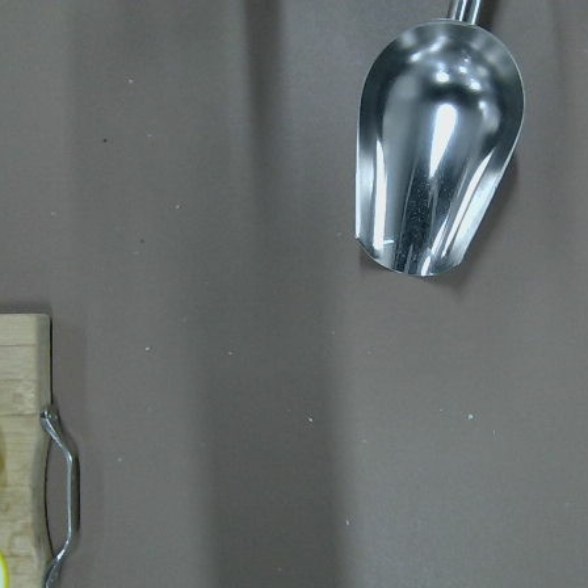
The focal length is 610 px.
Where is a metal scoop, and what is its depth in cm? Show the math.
Location: (442, 95)
Edges: (358, 131), (516, 142)
Size in the image = sqrt((516 - 358)^2 + (142 - 131)^2) = 158 px
Physical size: about 9.2 cm
Depth = focal length * physical size / size in the image = 610 * 9.2 / 158 = 35.5 cm
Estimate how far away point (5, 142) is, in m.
0.403
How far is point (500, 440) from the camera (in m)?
0.376
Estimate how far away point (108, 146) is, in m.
0.398
